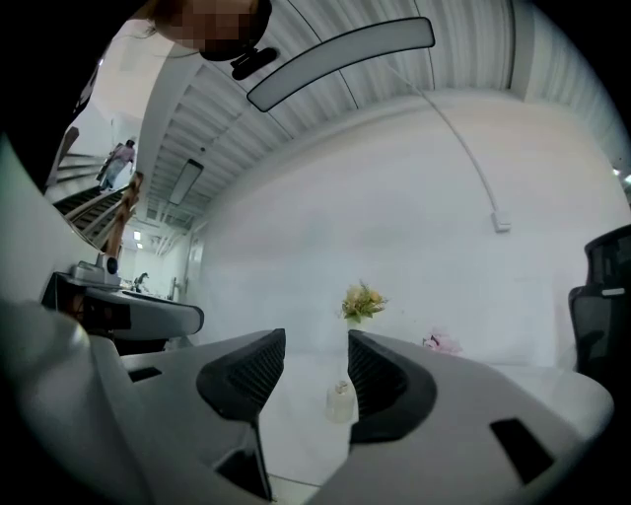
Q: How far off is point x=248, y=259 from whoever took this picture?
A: 121cm
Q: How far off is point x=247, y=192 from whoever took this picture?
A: 152cm
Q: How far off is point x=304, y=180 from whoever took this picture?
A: 108cm
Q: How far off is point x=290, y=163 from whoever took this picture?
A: 124cm
